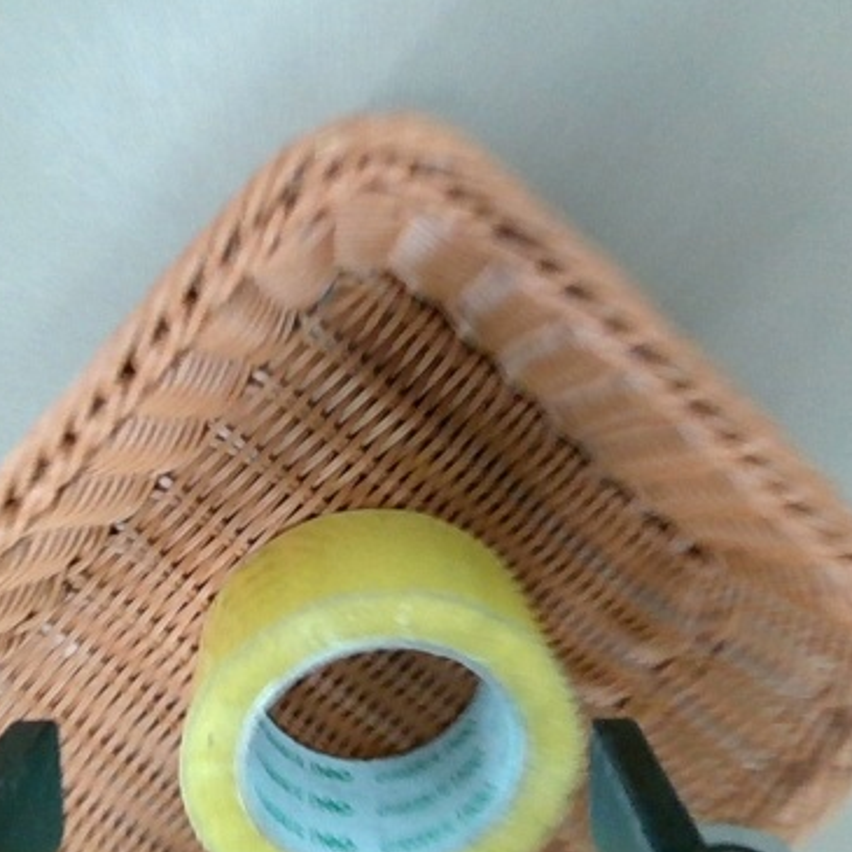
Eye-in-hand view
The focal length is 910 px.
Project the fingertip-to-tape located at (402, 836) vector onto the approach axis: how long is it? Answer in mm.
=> 102 millimeters
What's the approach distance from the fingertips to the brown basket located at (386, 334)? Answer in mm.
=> 106 millimeters
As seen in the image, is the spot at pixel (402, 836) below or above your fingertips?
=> below
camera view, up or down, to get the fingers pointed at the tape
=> down
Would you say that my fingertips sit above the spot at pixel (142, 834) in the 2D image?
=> yes
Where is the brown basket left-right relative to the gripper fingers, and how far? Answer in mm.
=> right: 10 millimeters
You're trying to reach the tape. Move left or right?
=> right
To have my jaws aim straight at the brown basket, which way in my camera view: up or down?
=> up
